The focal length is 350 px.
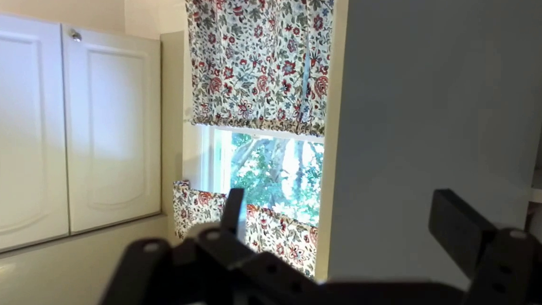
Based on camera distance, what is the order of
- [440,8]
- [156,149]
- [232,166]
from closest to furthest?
[440,8] → [232,166] → [156,149]

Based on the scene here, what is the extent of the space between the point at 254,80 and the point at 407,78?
2.966 ft

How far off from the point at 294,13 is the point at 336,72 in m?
0.811

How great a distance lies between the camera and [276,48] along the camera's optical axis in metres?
1.020

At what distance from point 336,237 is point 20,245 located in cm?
126.7

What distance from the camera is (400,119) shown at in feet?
0.852

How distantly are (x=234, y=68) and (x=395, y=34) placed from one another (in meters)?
0.936

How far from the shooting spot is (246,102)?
114.1 centimetres

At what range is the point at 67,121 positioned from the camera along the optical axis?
4.014 ft

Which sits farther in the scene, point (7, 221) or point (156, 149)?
point (156, 149)

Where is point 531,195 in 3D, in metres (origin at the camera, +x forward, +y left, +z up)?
(0.469, -0.356, -0.059)

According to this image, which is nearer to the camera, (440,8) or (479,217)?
(479,217)

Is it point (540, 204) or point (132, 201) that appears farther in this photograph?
point (132, 201)

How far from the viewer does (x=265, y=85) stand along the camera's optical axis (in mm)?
1103

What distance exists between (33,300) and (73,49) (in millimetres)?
860

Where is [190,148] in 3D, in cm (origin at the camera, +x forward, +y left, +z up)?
(137.5, 31.7, 1.6)

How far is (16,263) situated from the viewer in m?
1.115

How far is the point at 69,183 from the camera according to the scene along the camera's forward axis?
124.2 cm

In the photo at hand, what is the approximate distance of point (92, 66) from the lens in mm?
1275

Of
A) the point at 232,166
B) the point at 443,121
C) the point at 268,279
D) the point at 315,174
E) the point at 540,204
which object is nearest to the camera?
the point at 268,279

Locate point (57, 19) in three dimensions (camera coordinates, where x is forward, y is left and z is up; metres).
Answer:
(1.465, 0.884, 0.553)

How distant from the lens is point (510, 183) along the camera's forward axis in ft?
1.350

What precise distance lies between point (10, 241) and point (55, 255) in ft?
0.467
